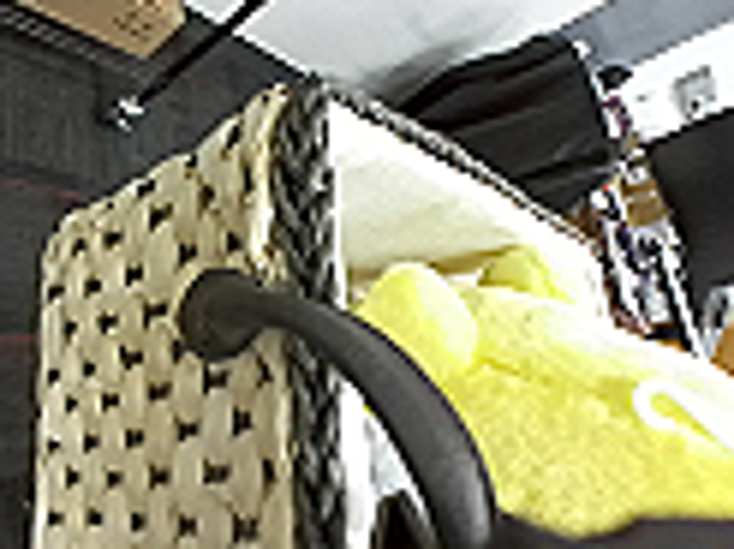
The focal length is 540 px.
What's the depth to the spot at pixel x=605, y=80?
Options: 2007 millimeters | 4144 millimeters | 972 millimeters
2007 millimeters
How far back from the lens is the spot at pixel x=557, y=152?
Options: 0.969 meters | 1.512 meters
1.512 meters
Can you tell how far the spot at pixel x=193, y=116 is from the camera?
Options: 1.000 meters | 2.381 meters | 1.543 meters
1.543 meters
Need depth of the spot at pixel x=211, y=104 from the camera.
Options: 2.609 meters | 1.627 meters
1.627 meters
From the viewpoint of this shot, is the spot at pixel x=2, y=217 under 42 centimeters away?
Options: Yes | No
No
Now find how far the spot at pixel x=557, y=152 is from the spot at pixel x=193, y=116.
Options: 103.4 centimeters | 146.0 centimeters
103.4 centimeters
